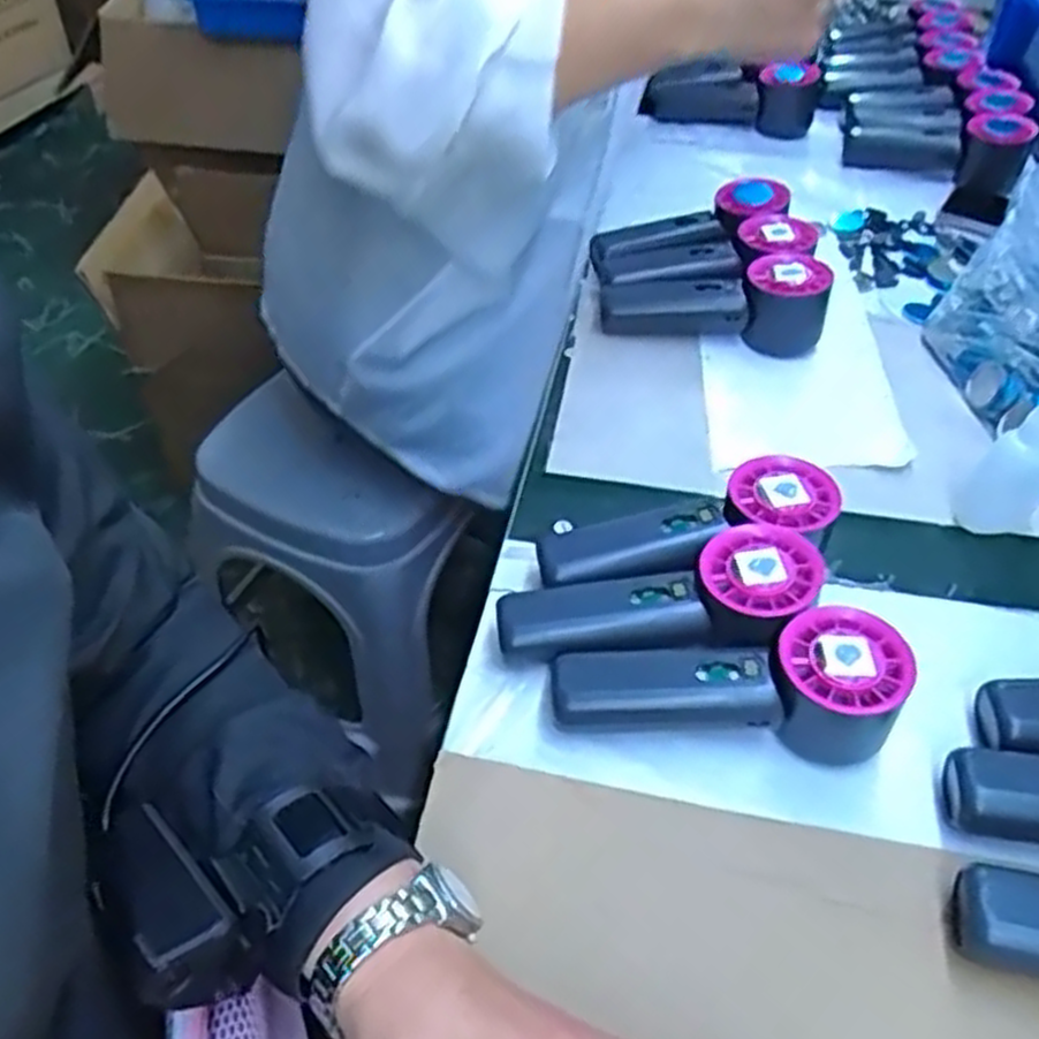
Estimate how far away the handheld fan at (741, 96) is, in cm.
91.7
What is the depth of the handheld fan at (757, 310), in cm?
63.6
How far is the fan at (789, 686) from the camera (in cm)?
40.8
